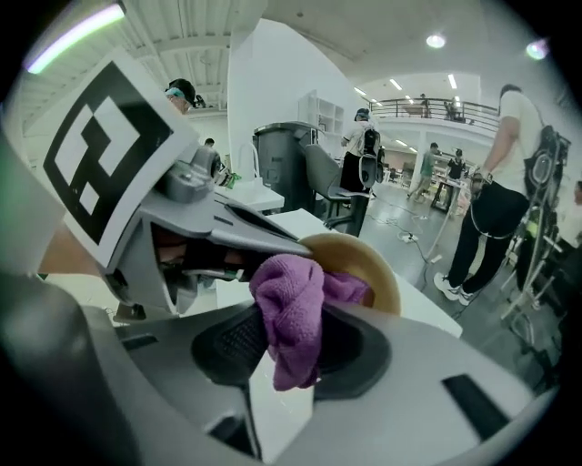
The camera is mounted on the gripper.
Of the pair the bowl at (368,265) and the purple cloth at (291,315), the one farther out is the bowl.
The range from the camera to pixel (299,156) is 43.6in.
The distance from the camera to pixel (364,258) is 4.2in.
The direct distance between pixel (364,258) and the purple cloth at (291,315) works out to 3.0in.
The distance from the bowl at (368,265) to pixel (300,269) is 2.4in.
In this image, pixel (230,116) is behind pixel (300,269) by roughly 37.7in.
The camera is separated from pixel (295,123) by 37.9in.
